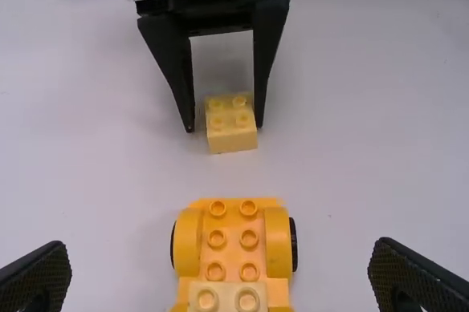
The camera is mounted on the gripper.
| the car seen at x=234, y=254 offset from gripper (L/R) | 0.7 cm right |
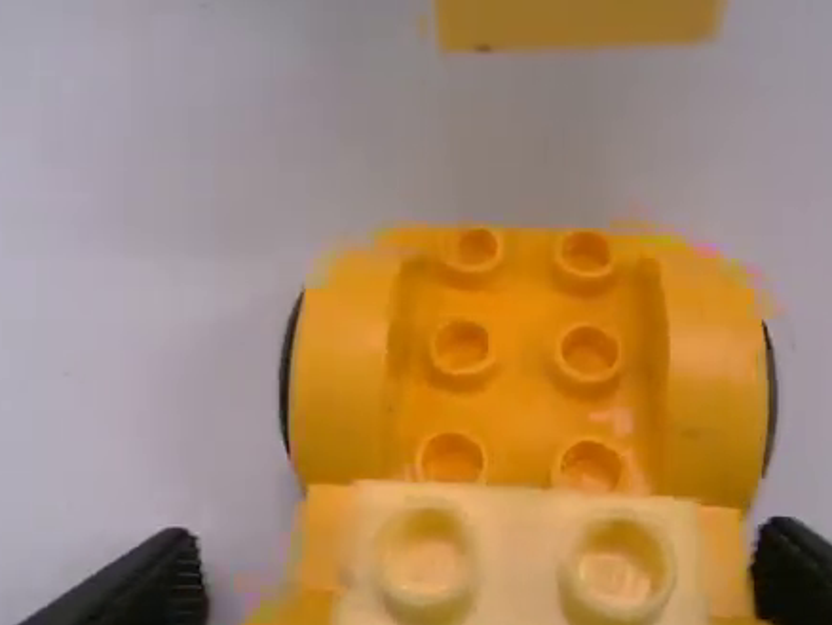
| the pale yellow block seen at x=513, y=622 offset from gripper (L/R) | 0.3 cm right |
